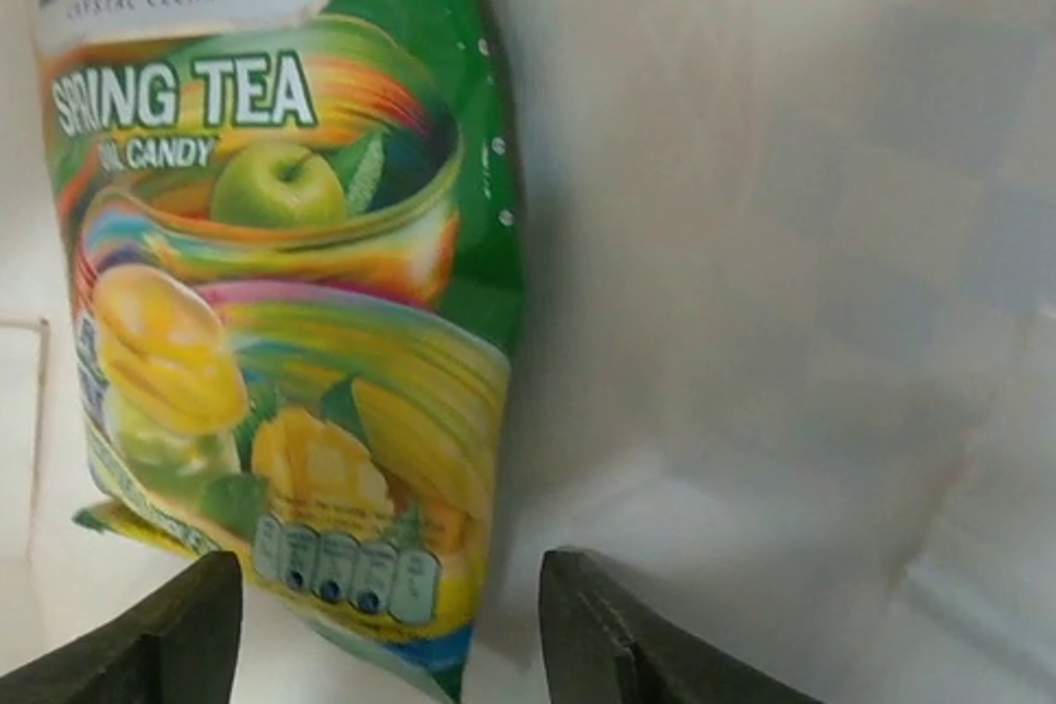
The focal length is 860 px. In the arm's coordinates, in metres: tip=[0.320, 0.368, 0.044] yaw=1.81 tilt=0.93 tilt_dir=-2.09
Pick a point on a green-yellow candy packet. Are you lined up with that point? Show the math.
Green-yellow candy packet: at (276, 329)
Going straight down, the gripper lands at: (391, 568)
Gap right in the image ≈ -0.019 m
Gap up in the image ≈ 0.041 m
Image right, in the arm's axes = (cos(yaw), sin(yaw)) = (cos(1.81), sin(1.81)) = (-0.237, 0.972)
Image up, in the arm's axes = (-sin(yaw), cos(yaw)) = (-0.972, -0.237)
Move = gap right × image right + gap up × image up = -0.019 × (-0.237, 0.972) + 0.041 × (-0.972, -0.237) = (-0.035, -0.028) m
Target = tip + move = (0.320, 0.368) + (-0.035, -0.028) = (0.285, 0.340) m
Length of the move = √((-0.035)² + (-0.028)²) = 0.045 m
Lined up (within 0.02 m)? 0.045 ≥ 0.02, so no
